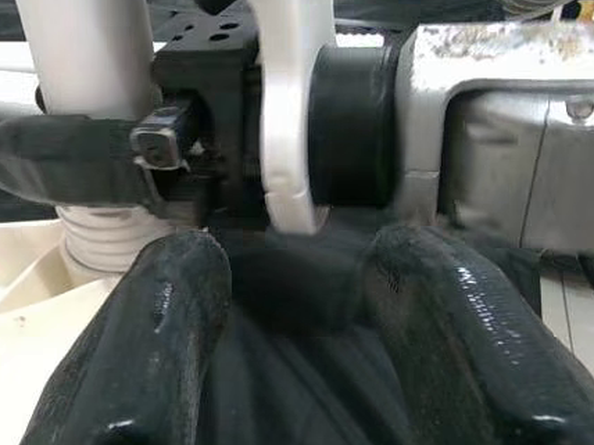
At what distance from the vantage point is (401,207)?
0.15 meters

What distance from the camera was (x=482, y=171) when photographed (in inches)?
5.36

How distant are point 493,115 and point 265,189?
2.12 inches

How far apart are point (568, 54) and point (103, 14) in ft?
0.36

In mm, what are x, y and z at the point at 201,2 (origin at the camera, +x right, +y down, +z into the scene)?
(-22, -51, 128)

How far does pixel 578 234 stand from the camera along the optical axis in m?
0.14

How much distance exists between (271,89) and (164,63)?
3.1 centimetres

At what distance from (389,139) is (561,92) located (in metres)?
0.04

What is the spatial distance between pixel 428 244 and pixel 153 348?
42mm

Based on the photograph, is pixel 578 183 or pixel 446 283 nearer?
pixel 446 283

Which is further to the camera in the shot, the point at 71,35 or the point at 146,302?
the point at 71,35

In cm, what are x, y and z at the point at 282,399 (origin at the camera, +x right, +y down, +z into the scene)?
(-0.5, 5.5, 17.6)

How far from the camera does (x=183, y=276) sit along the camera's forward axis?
3.10 inches

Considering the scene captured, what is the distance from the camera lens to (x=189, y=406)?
0.214 feet

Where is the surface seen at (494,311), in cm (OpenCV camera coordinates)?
(2.3, 1.0, 6.9)

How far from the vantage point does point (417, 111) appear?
0.429 ft

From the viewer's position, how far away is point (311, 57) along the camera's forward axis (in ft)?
0.44

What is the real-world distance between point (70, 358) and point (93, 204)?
97 mm

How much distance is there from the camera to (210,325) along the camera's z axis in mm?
85

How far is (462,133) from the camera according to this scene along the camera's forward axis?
0.437ft

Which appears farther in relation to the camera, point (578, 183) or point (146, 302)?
point (578, 183)
